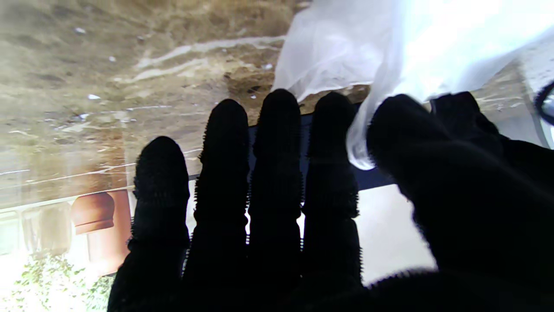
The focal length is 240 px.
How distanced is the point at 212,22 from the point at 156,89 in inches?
2.08

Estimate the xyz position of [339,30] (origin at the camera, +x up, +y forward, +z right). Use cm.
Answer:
(5.2, 9.9, 3.0)

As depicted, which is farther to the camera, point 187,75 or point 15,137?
point 15,137

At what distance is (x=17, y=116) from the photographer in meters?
0.116

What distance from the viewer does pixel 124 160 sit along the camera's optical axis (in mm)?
241

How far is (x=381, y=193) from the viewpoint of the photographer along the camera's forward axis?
62.2 cm

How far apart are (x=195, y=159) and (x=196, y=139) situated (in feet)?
0.310

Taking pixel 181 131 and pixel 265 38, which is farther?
pixel 181 131

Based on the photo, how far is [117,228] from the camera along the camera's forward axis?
1.556 feet

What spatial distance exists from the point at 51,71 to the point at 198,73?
0.185ft

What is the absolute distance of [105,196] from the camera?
47.8 centimetres

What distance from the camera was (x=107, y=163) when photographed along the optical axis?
0.239 m

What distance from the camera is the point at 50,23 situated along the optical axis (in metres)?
0.070

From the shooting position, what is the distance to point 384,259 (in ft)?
1.898

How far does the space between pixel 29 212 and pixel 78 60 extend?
55.4 centimetres

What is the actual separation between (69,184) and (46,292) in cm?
30.0

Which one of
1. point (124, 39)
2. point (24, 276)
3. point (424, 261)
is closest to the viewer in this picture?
point (124, 39)

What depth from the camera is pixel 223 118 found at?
0.321 feet

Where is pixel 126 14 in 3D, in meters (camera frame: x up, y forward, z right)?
(0.044, 0.074, -0.045)

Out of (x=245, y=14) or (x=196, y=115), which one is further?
(x=196, y=115)

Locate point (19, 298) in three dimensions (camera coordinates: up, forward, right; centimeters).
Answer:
(-26.3, 42.0, -45.8)

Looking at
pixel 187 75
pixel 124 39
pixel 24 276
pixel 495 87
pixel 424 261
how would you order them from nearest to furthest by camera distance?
pixel 124 39, pixel 187 75, pixel 495 87, pixel 24 276, pixel 424 261
